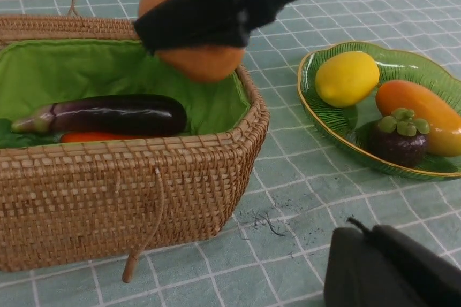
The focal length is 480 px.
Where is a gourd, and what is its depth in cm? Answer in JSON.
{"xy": [207, 62], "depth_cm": 32.3}
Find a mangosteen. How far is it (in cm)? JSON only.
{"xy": [398, 136], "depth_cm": 49.6}
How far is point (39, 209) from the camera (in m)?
0.343
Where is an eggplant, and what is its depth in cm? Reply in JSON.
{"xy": [126, 114], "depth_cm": 44.9}
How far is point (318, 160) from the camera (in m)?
0.534
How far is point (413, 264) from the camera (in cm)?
9.4
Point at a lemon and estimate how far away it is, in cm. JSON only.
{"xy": [347, 74], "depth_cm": 55.8}
